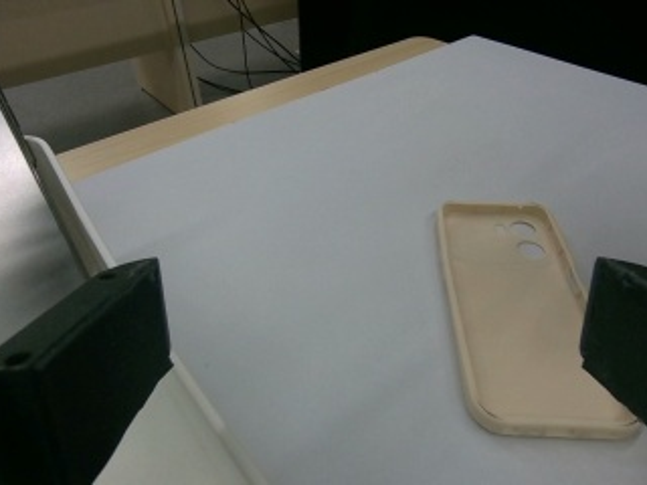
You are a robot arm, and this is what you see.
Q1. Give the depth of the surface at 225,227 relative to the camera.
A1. 32.6 cm

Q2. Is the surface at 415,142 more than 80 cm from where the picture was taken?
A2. No

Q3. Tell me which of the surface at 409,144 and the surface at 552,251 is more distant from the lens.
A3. The surface at 409,144

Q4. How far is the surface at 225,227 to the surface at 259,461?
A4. 17.2 cm

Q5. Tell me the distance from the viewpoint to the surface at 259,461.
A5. 20.2 cm

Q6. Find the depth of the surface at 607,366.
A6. 8.3 cm

